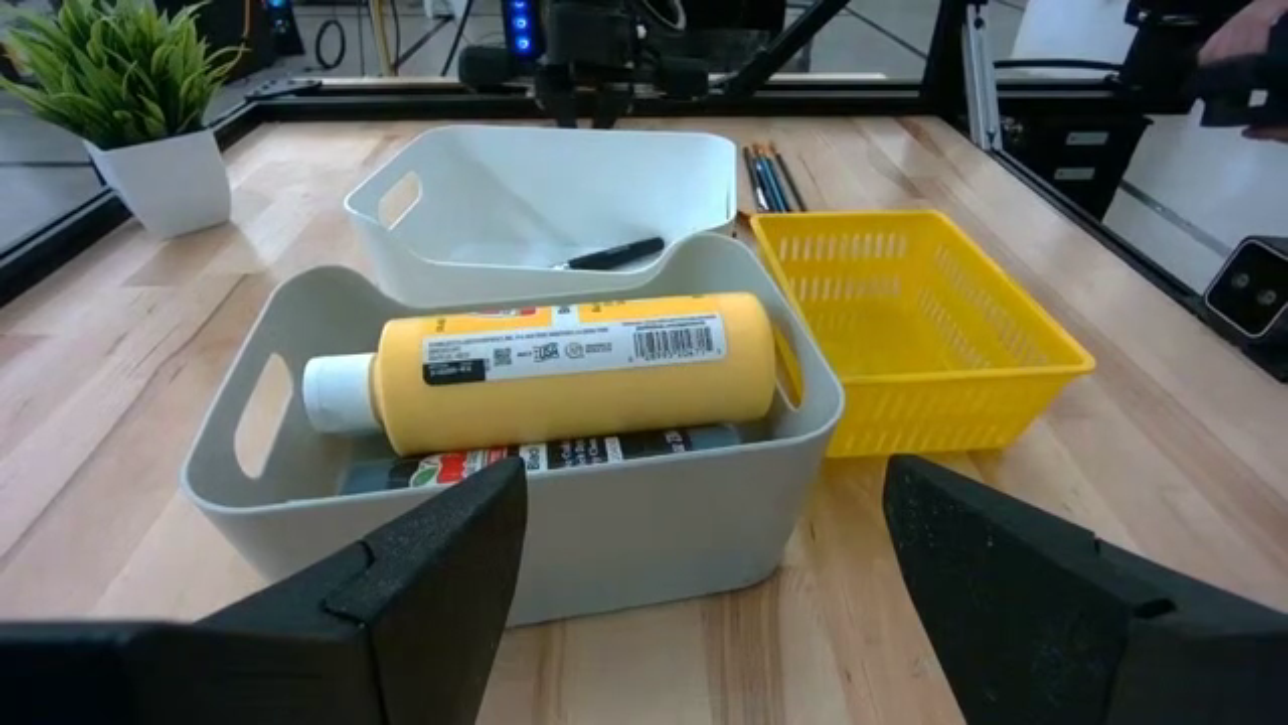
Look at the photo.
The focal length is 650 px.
If the column index for the yellow bottle at pixel (538, 373) were accidentally copied from the white cap at pixel (337, 373), would it be too small or too large, with columns numbered left to right?
[A] too large [B] too small
B
Held at the same distance in front of a wrist camera, which would block more of the view, the yellow bottle at pixel (538, 373) or the white cap at pixel (337, 373)?
[A] the white cap [B] the yellow bottle
B
If the photo were rotated 90 degrees counterclockwise, would the yellow bottle at pixel (538, 373) appear below or above the white cap at pixel (337, 373)?
[A] below [B] above
B
If a lidar swept both from the same distance, which of the white cap at pixel (337, 373) or the yellow bottle at pixel (538, 373) would it hit with more beams?
[A] the yellow bottle [B] the white cap
A
